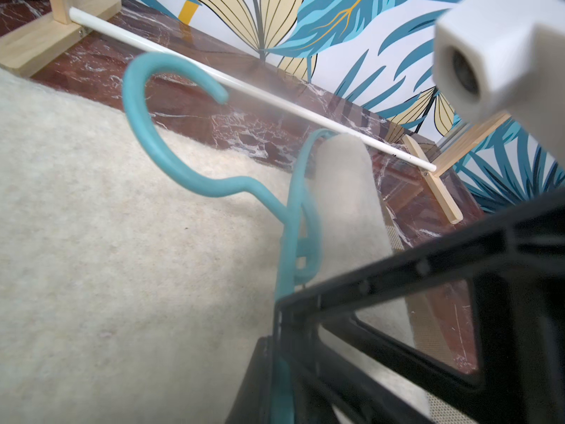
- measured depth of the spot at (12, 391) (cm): 9
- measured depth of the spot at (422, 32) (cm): 47
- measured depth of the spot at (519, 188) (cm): 51
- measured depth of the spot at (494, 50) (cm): 7
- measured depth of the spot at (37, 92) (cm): 17
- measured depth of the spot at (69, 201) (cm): 14
